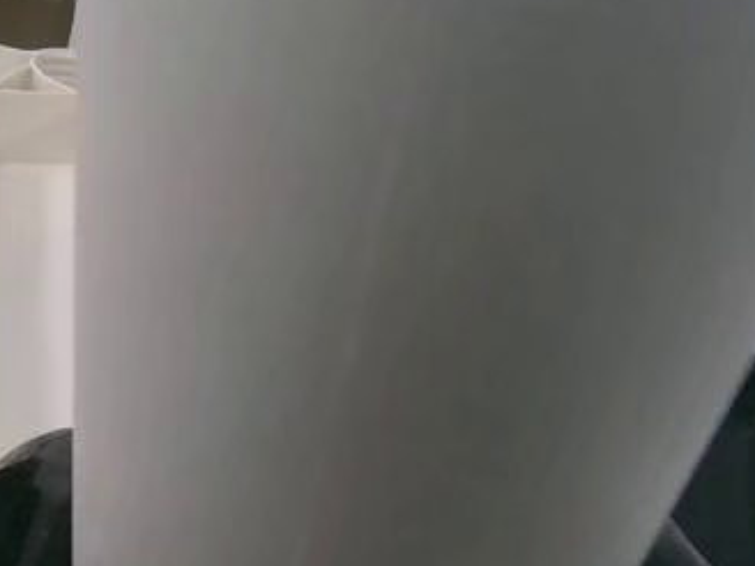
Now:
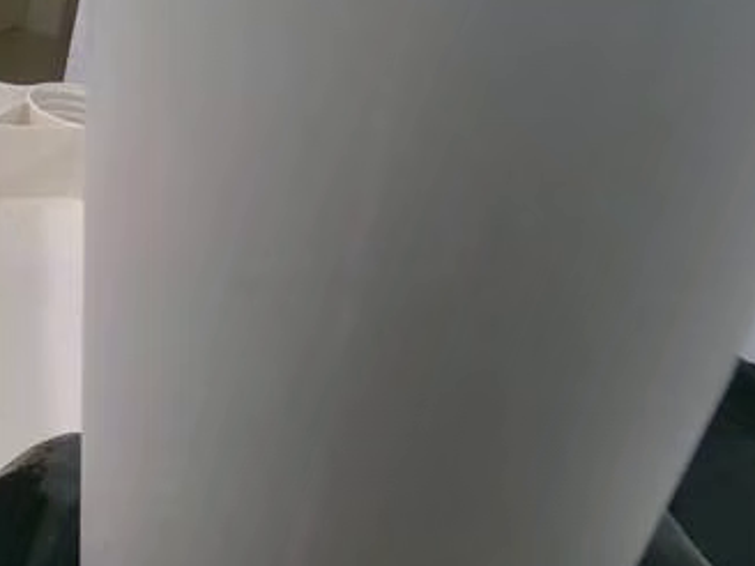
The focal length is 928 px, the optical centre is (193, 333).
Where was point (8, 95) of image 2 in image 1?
[12, 59]
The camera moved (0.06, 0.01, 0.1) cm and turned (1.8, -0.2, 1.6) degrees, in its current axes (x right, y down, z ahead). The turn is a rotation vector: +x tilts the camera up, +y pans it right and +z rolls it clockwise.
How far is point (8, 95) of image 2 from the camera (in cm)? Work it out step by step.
Match in image 1: (12, 59)
Lens distortion: small
Corrected for the turn = (12, 59) rotated by (-1.8, 0.2, -1.6) degrees = (10, 96)
Parallax in x = 10 - 8 = 2 px, too small to triangulate
Estimated depth ~ 34.5 cm
